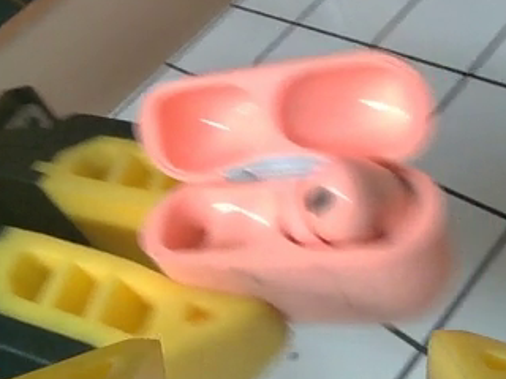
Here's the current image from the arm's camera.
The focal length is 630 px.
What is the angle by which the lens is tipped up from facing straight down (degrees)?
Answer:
46°.
